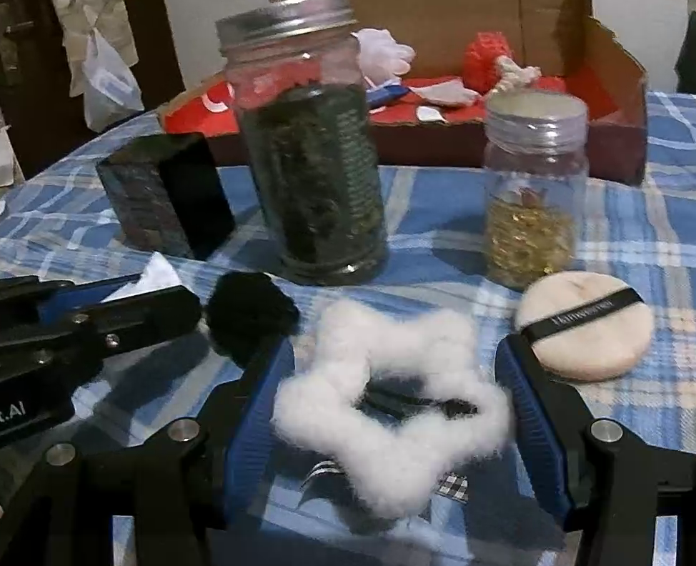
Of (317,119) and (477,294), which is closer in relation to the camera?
(317,119)

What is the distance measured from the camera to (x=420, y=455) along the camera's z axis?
93mm

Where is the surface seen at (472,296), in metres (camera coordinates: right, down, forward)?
(0.053, 0.006, 0.183)

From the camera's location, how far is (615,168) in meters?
0.222

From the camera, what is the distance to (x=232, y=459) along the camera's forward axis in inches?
3.05

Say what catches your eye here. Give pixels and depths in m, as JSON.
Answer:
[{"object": "black pompom", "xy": [253, 311], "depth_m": 0.172}, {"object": "round beige powder puff", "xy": [588, 331], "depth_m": 0.138}, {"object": "fluffy white star-shaped hair clip", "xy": [396, 462], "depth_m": 0.092}, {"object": "open cardboard box", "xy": [539, 11], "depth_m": 0.373}]

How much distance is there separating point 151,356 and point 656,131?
0.382 meters

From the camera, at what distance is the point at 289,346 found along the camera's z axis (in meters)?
0.121

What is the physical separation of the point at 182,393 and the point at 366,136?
132 mm

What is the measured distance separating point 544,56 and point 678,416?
0.426 m

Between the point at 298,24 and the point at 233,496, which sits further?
the point at 298,24

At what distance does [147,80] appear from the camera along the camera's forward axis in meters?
1.447

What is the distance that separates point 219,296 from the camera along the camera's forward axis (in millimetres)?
174

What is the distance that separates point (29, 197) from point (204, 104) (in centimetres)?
26.7

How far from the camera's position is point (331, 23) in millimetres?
142

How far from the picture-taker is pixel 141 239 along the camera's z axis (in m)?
0.260

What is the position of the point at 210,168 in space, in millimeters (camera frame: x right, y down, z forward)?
(-80, -64, 240)

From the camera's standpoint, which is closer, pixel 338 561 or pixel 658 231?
pixel 338 561
